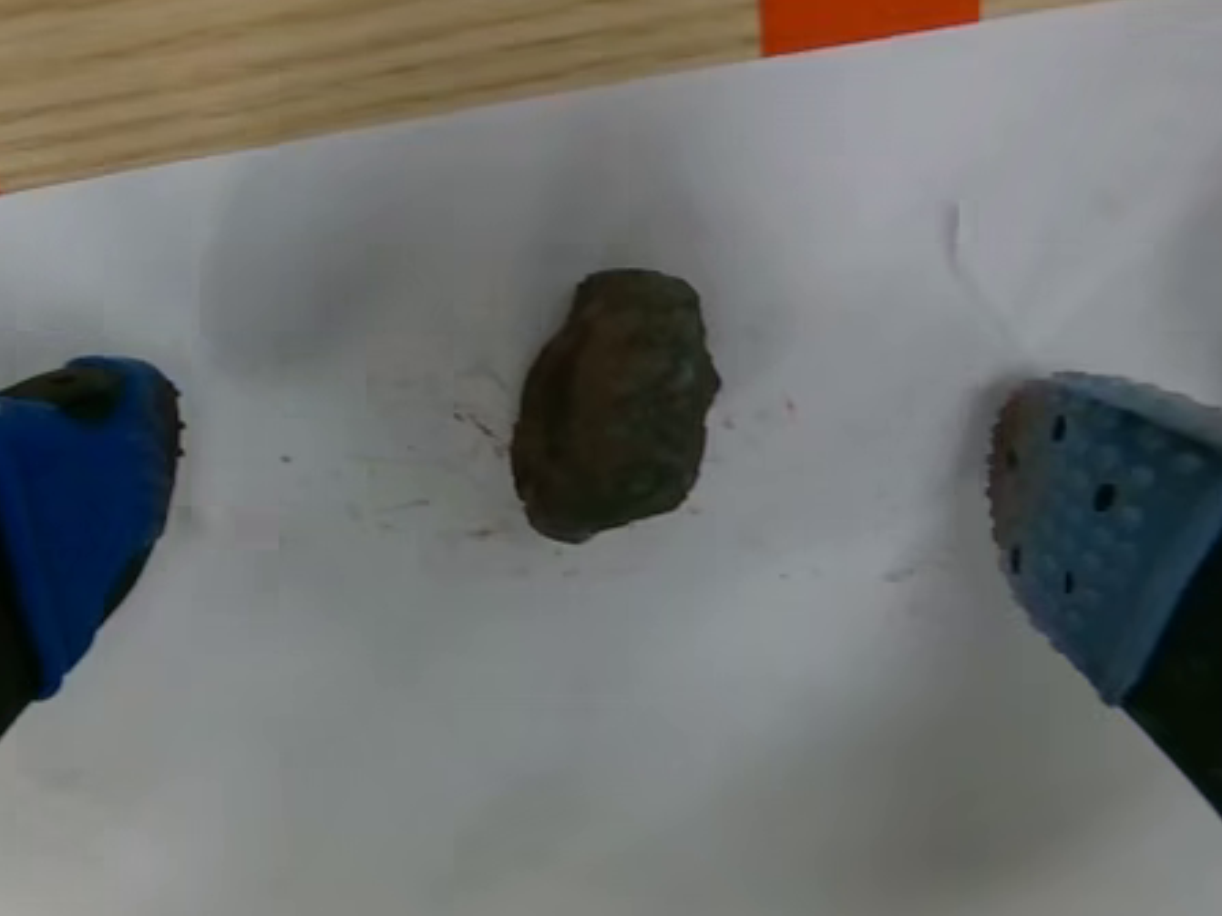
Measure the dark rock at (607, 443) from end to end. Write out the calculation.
Real size ≈ 3.0 cm
Edge pixels: (584, 540), (650, 272)
Size in pixels = √((650 − 584)² + (540 − 272)²) = 276 px
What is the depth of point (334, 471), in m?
0.133
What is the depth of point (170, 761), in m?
0.158
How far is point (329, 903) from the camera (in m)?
0.170
